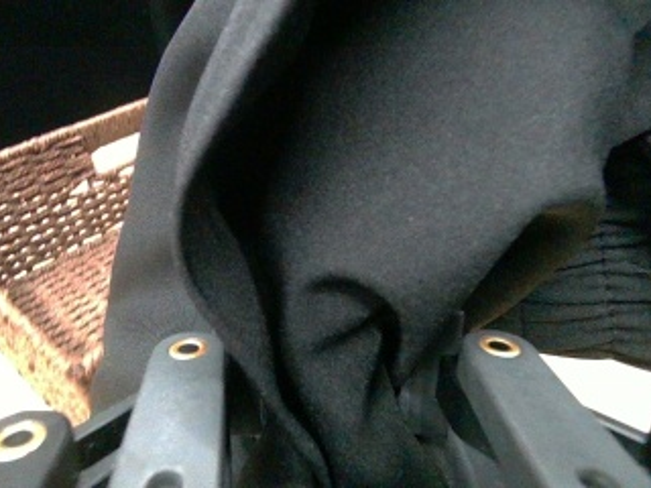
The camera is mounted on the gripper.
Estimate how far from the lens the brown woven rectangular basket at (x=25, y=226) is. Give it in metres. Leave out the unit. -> 0.368
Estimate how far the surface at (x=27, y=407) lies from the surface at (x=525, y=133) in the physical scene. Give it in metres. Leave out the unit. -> 0.348
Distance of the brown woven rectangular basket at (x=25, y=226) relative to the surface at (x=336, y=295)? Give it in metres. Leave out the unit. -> 0.400
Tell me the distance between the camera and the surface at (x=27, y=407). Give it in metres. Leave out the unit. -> 0.288
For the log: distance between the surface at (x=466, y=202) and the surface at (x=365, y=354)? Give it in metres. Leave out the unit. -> 0.030
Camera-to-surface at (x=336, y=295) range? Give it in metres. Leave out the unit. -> 0.074
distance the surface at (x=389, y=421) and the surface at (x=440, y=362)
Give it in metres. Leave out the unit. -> 0.013
